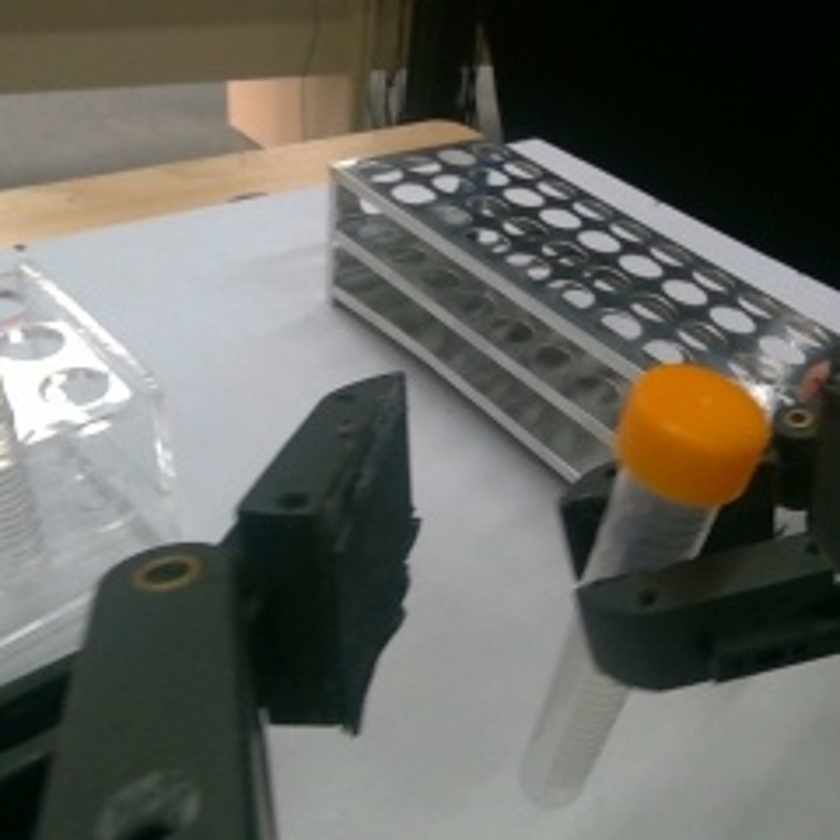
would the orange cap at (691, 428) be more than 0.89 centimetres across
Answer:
yes
